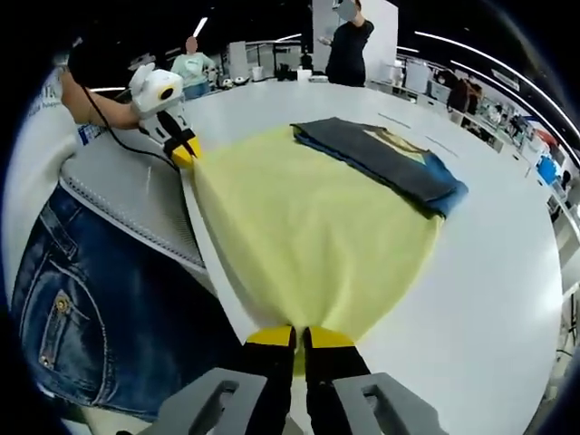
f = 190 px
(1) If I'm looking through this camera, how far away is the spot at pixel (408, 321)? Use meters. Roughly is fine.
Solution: around 0.12 meters
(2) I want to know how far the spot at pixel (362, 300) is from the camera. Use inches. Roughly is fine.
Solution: around 5 inches
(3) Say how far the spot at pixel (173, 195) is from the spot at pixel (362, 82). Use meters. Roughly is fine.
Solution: around 1.71 meters
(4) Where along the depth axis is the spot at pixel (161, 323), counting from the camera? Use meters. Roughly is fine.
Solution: around 0.12 meters
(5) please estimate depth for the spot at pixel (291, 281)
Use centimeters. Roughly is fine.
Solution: around 14 centimeters
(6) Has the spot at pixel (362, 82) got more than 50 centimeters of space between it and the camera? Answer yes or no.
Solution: yes
